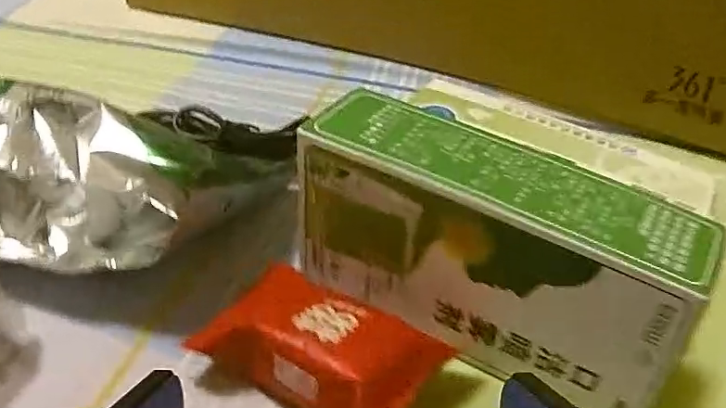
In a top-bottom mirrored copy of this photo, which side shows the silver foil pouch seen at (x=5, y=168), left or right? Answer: left
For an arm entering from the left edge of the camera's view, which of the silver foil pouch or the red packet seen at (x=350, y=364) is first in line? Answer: the silver foil pouch
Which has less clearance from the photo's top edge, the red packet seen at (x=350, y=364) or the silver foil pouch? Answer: the silver foil pouch
